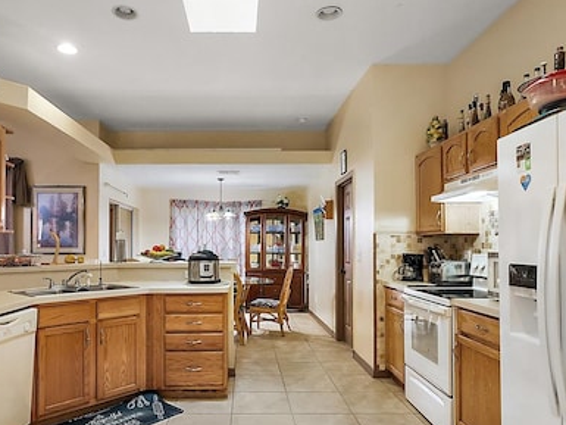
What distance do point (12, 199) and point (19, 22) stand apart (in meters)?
2.44

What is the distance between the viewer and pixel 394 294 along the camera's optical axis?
3.55 m

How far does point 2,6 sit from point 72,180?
254 cm

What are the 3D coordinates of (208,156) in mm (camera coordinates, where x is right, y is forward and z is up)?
(-994, 5276, 708)

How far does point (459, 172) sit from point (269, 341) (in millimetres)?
3010

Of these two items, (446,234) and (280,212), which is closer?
(446,234)

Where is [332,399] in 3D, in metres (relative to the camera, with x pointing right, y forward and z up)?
(0.37, 3.18, -1.46)

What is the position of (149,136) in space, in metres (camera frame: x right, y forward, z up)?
(-1.89, 5.64, 1.06)

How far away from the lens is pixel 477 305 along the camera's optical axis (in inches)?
93.2

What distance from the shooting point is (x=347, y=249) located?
16.4ft

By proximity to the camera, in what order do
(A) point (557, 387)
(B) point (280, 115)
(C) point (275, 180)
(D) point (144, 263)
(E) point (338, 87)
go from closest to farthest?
(A) point (557, 387) < (D) point (144, 263) < (E) point (338, 87) < (B) point (280, 115) < (C) point (275, 180)

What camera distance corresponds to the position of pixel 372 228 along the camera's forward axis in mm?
3803

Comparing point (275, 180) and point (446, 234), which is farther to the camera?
point (275, 180)

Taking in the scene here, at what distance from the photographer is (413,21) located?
3.17m

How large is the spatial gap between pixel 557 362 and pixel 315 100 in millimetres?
3738

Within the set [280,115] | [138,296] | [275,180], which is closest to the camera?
[138,296]

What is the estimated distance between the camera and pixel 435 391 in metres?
2.76

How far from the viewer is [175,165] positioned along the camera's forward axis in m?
5.31

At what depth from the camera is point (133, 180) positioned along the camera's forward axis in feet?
21.7

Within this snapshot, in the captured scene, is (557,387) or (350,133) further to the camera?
(350,133)

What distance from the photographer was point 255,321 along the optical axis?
6.30 meters

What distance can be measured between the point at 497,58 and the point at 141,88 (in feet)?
10.3

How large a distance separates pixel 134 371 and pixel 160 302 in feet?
1.81
